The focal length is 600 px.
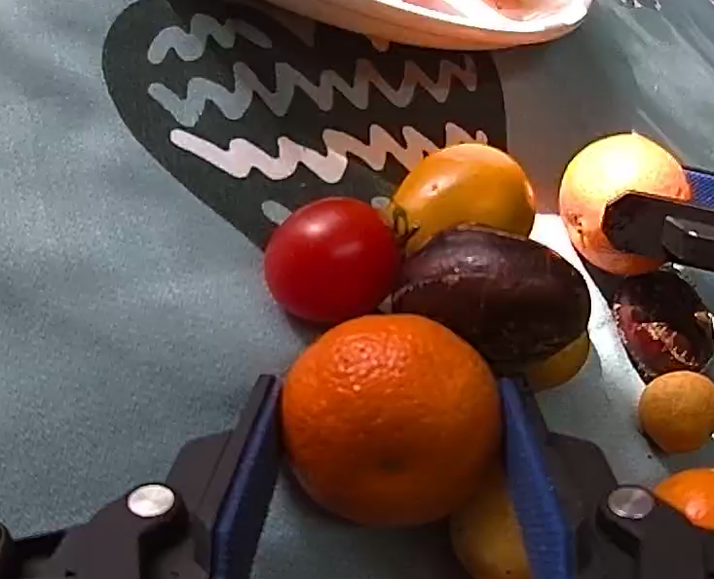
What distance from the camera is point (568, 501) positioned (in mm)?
81

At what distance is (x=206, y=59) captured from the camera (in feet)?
0.546

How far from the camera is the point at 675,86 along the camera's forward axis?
29.1 cm

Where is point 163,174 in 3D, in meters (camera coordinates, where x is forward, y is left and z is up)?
(0.146, 0.050, 0.029)

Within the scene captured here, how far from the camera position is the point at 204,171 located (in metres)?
0.152

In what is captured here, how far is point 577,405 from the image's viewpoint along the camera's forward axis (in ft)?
0.552

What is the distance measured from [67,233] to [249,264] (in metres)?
0.046

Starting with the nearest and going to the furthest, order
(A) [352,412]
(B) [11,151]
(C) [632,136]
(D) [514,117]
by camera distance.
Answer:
(A) [352,412]
(B) [11,151]
(C) [632,136]
(D) [514,117]

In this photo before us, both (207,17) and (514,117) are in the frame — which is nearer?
(207,17)

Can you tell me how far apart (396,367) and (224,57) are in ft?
0.378

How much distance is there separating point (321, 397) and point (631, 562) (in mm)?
59

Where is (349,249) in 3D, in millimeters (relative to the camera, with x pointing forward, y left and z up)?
(129, 2, 9)

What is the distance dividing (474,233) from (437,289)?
1.6 cm

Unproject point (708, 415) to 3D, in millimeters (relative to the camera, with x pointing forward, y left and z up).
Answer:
(158, -106, -41)

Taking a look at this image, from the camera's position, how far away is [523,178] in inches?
5.94

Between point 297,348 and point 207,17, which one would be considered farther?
point 207,17

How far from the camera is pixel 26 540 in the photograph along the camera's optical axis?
74mm

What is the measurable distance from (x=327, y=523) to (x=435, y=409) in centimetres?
4.2

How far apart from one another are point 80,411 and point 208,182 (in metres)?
0.068

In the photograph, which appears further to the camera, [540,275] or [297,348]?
[297,348]

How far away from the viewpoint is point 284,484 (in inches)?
4.96

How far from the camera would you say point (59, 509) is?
103 mm

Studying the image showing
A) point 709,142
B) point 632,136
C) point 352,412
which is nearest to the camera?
point 352,412
